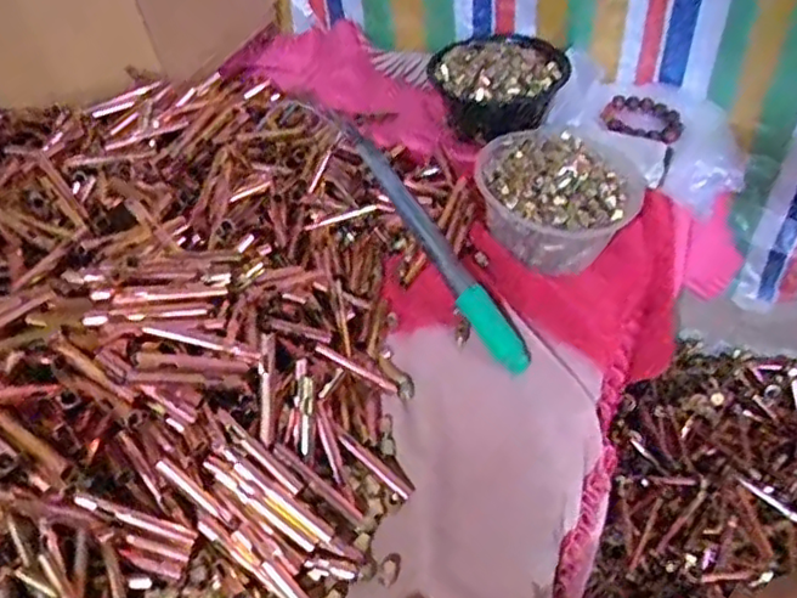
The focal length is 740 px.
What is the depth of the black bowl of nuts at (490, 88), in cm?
89.0
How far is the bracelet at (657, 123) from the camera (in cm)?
89.6
